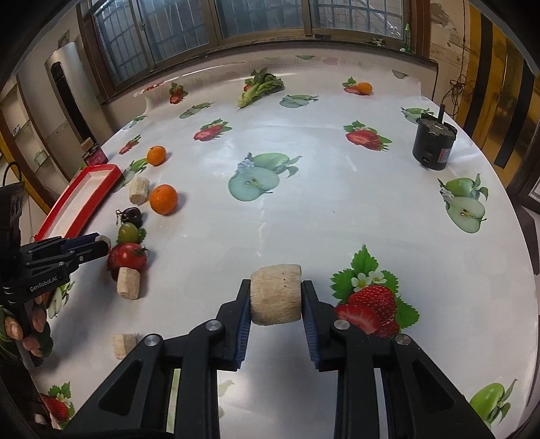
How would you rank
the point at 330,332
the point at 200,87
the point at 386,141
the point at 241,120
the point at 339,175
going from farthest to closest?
the point at 200,87 → the point at 241,120 → the point at 386,141 → the point at 339,175 → the point at 330,332

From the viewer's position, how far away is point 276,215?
20.5cm

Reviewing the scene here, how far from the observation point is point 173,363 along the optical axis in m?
0.061

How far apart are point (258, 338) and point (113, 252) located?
213 mm

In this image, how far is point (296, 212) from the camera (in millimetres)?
205

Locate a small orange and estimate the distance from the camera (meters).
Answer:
(365, 88), 0.373 meters

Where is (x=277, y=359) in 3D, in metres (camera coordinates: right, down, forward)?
(0.002, 0.092, 0.130)

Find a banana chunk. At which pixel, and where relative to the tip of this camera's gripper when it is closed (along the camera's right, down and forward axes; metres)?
(276, 293), offset (-0.001, -0.005, -0.026)

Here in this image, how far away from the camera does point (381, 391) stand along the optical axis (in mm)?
105

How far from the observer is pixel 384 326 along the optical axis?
0.131 metres

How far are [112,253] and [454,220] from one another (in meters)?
0.416

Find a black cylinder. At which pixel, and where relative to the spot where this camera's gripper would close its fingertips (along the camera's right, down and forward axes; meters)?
(433, 144), offset (0.205, -0.152, 0.064)

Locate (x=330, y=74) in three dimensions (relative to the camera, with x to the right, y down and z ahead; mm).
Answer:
(146, -420, 420)

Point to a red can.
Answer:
[96, 156]

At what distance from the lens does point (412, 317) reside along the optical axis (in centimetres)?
13.0

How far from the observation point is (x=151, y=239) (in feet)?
0.688

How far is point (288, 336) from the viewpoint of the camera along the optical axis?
140mm

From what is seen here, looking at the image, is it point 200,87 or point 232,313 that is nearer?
point 232,313

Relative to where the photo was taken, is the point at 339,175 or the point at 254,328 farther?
the point at 339,175

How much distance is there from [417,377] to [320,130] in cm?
32.5
